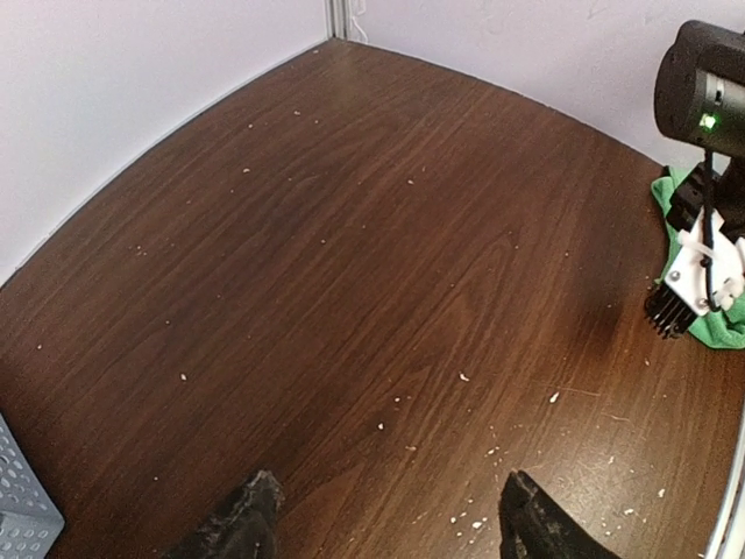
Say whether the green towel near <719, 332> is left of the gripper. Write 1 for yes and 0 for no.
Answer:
0
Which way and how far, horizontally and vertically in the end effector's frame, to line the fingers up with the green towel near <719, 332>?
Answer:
300 millimeters right, 54 millimeters down
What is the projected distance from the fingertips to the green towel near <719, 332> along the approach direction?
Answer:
162 millimeters
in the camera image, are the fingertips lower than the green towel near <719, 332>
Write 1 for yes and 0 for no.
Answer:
1
